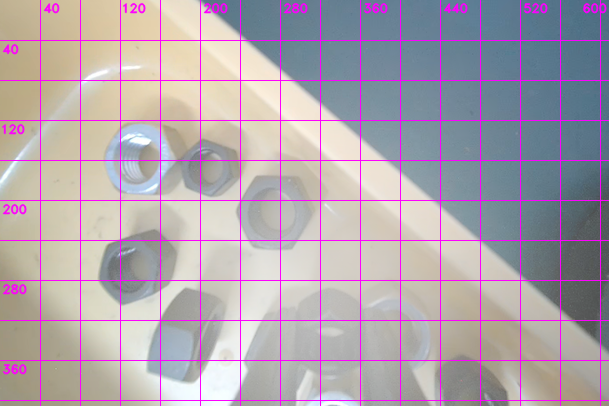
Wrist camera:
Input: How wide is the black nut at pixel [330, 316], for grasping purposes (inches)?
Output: 0.8in.
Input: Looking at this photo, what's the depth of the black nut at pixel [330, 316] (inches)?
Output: 3.3in.
